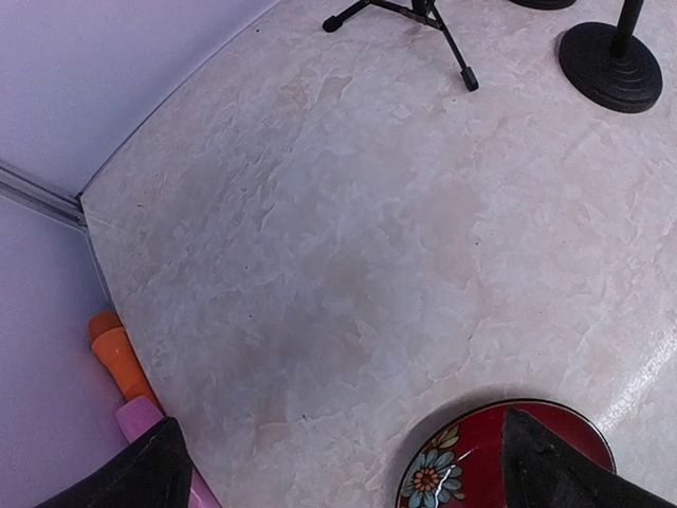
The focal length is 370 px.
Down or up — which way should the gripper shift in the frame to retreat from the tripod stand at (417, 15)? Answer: down
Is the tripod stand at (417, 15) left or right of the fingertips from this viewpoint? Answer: right
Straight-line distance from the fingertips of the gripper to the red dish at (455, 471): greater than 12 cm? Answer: yes
